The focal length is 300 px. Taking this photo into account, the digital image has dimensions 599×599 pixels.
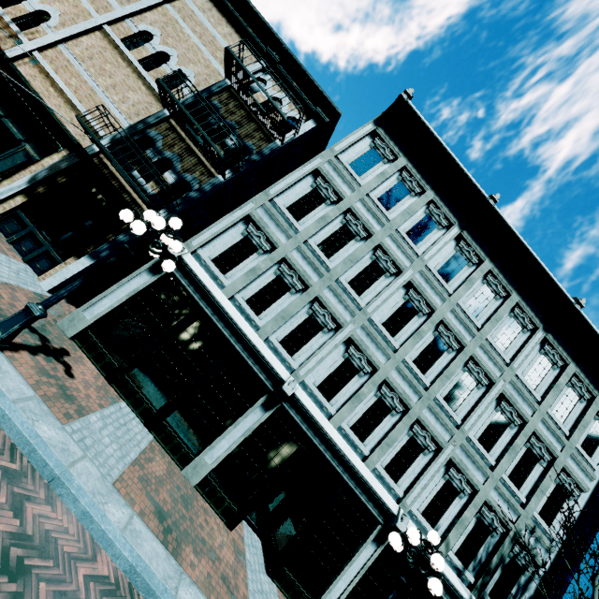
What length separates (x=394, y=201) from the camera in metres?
11.0

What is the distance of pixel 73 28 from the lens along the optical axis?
1022 centimetres

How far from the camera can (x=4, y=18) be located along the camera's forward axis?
983 centimetres

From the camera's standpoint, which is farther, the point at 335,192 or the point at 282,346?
the point at 335,192

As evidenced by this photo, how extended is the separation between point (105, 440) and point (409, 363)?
846cm

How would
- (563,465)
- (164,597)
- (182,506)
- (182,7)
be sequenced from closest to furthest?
(164,597) < (182,506) < (563,465) < (182,7)

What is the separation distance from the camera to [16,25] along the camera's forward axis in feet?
33.2

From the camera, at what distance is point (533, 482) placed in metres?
10.2

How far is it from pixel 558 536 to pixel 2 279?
16.7 metres

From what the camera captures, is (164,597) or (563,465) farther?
(563,465)

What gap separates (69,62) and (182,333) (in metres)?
10.2

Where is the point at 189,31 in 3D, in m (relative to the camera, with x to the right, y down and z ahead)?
(-4.17, -10.17, 11.36)

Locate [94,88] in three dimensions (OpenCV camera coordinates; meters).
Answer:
(-6.93, -7.16, 10.16)

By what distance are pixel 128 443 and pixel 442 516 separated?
9315 millimetres

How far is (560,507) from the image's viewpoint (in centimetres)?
1027

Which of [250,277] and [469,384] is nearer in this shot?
[250,277]

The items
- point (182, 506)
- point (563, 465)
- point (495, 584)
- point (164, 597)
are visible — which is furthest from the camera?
point (563, 465)

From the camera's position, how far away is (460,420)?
10008 millimetres

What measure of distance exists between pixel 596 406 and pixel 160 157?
18.1 metres

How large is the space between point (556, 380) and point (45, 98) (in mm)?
20160

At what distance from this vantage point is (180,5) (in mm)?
11492

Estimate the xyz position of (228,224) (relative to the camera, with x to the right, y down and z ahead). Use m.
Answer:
(-2.18, -2.32, 9.23)

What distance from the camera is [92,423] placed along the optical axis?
5.82m
